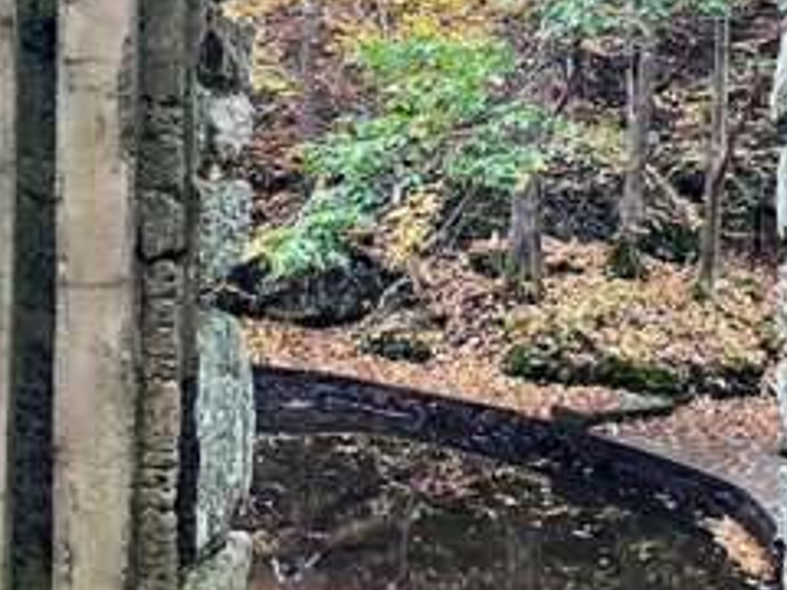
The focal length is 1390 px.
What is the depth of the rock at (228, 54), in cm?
299.0
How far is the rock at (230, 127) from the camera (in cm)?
302.5
